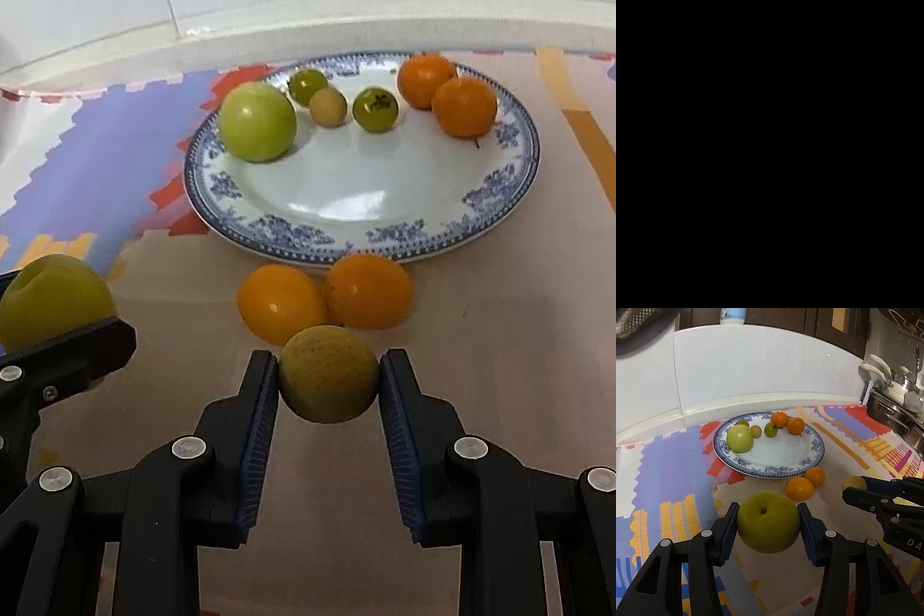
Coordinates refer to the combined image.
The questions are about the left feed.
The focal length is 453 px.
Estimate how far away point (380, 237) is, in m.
0.211
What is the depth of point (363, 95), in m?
0.272
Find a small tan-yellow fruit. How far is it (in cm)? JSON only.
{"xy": [329, 372], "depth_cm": 11.0}
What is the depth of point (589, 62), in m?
0.313
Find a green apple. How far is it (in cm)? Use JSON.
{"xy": [257, 122], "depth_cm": 25.7}
